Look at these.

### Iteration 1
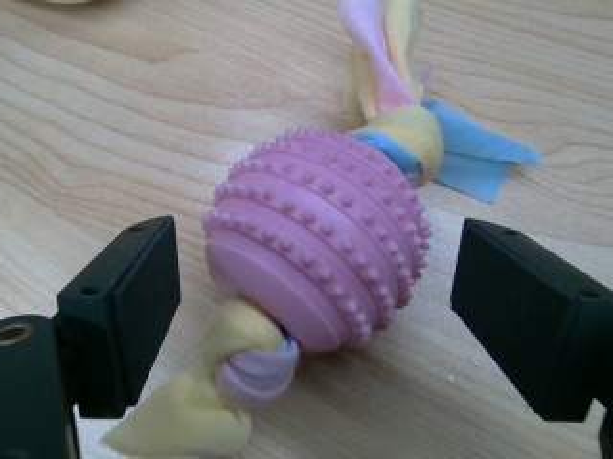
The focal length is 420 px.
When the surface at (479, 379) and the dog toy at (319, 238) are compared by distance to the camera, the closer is the dog toy at (319, 238).
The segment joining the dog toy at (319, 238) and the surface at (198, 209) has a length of 3 in.

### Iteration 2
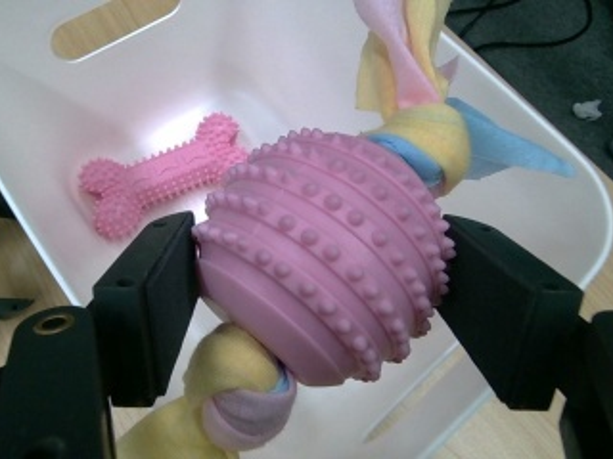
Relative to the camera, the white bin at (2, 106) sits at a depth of 8 in.
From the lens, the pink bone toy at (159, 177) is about 11 in away.
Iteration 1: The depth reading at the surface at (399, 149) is 4 in.
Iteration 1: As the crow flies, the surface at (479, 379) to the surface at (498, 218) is 2 in.
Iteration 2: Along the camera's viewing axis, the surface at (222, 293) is 3 in out.
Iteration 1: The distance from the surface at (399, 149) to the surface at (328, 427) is 3 in.
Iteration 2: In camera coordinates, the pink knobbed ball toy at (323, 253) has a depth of 3 in.
